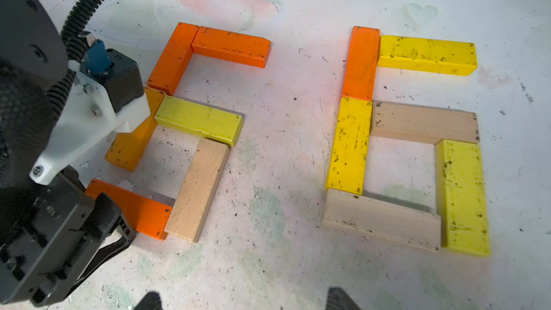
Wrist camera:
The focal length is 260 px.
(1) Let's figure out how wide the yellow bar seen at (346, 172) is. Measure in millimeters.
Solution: I'd say 30 millimeters.
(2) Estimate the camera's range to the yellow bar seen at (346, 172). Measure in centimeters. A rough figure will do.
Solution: Maybe 24 centimeters.
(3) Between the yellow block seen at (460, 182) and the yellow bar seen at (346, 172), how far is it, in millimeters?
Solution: Around 92 millimeters, point to point.
